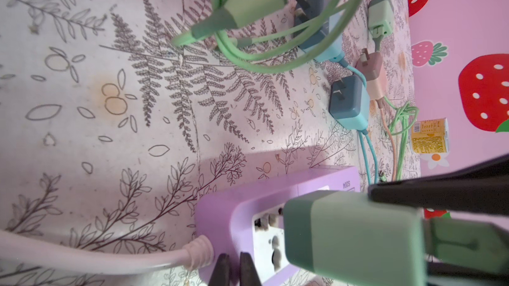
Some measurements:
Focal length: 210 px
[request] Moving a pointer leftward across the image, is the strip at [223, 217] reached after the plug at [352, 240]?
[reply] yes
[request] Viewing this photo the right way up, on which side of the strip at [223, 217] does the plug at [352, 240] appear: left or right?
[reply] right
